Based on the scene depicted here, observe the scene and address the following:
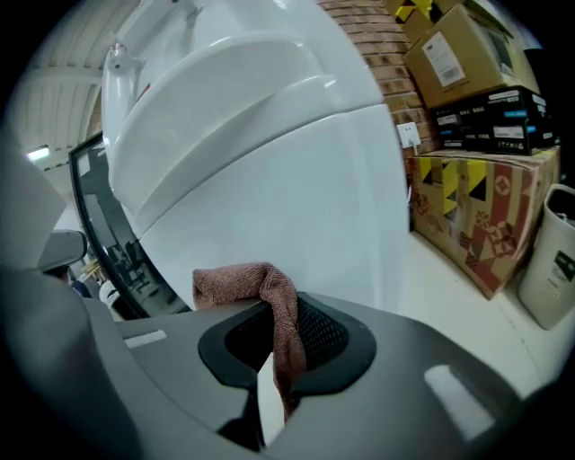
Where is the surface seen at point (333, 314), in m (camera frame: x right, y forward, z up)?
(0.025, 0.067, -0.050)

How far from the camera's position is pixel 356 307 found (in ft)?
0.236

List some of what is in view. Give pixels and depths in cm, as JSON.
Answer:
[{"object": "cloth", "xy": [260, 287], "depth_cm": 8.9}]

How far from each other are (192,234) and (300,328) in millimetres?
116

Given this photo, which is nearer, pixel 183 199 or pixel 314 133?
pixel 314 133

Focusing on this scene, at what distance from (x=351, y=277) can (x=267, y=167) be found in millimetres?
101

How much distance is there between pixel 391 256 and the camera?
0.290 feet

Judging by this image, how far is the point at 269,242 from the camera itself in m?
0.093

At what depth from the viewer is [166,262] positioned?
0.125m

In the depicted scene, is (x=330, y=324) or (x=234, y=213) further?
(x=234, y=213)

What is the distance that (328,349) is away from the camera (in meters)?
0.061

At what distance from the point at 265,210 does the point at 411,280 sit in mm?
463

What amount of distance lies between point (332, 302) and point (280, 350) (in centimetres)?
5.5

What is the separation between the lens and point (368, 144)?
2.43 inches

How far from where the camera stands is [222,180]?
79 mm

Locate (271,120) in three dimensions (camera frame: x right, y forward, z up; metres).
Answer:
(-0.010, 0.062, 0.057)

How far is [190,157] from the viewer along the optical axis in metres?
0.074

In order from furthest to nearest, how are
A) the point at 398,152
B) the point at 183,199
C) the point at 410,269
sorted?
the point at 410,269
the point at 183,199
the point at 398,152
